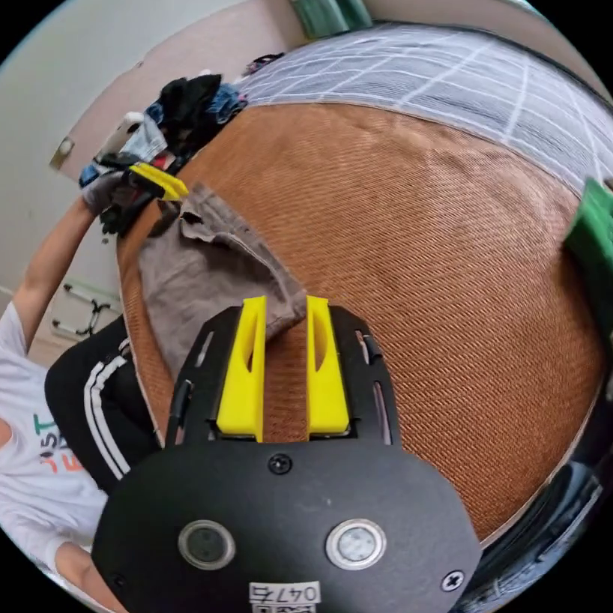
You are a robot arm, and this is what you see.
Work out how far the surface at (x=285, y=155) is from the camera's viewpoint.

38.2 centimeters

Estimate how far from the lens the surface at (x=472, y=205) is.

21.8 centimeters

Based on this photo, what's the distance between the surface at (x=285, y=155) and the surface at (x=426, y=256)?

35.7 centimeters

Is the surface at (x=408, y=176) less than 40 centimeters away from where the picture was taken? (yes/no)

yes

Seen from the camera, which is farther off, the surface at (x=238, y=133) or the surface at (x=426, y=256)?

the surface at (x=238, y=133)

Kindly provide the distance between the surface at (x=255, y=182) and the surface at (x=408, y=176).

29.8 centimeters

